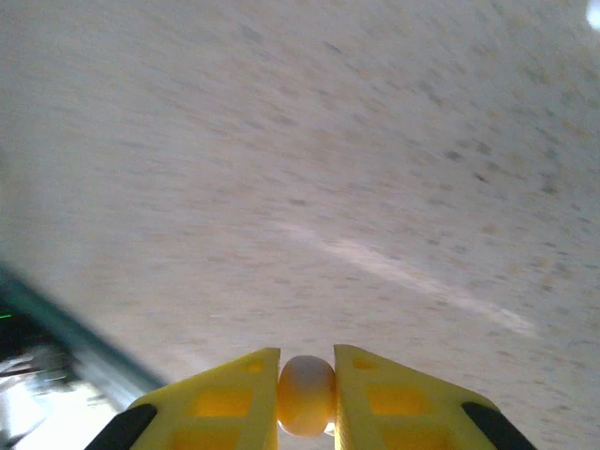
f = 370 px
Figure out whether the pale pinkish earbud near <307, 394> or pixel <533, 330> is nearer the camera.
The pale pinkish earbud near <307, 394>.

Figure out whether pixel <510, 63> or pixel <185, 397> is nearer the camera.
Pixel <185, 397>.

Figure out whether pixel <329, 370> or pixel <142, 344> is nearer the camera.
Pixel <329, 370>.

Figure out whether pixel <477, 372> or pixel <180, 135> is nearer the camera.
Pixel <477, 372>.

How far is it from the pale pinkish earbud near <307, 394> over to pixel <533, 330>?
10.1 cm.

